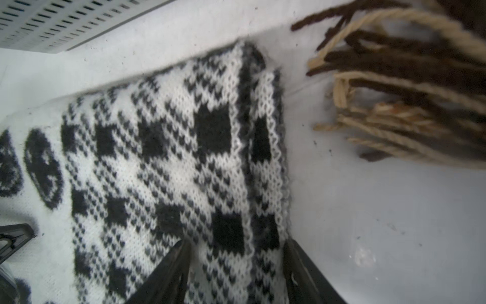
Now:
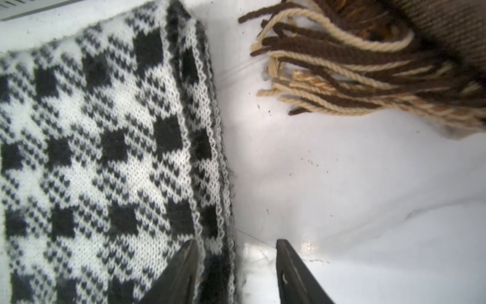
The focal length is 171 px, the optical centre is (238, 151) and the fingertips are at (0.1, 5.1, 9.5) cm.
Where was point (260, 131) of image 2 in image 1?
[315, 175]
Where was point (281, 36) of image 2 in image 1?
[357, 50]
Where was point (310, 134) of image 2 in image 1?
[391, 188]
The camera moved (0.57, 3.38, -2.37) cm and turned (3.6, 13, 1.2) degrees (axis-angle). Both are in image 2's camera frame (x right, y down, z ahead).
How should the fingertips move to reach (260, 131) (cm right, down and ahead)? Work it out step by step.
Match in image 1: (315, 175)
Lens distortion: small
Corrected for the turn = (315, 175) rotated by (-3.6, -13, -1.2) degrees = (273, 183)
Disparity in y = 183 - 131 = 52 px
Pixels from centre = 183 - 151 = 32 px
Depth = (focal length * move down - pixels from centre * move ahead) / disparity = (171 * 3.38 - 32 * (-2.37)) / 52 = (577.98 - (-75.84)) / 52 = 653.82 / 52 = 12.6 cm
Right of the camera = (x - centre x) * depth / focal length = (260 - 238) * 12.6 / 171 = 1.6 cm
Down from the camera = (y - centre y) * depth / focal length = (131 - 151) * 12.6 / 171 = -1.5 cm
From the fingertips = (right, down, depth) - fingertips = (1.6, -1.5, 12.6) - (0.1, 5.1, 9.5) = (1.5, -6.6, 3.1) cm
Between the fingers? no
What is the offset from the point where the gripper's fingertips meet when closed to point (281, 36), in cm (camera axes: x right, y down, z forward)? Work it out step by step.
Match in image 1: (357, 50)
Lens distortion: small, but non-square pixels can throw off triangulation
Estimated depth ~ 11.6 cm
Right of the camera ~ 3.0 cm
Down from the camera ~ -7.3 cm
From the fingertips = (right, down, depth) - fingertips = (3.0, -7.3, 11.6) - (0.1, 5.1, 9.5) = (2.9, -12.4, 2.1) cm
Between the fingers? no
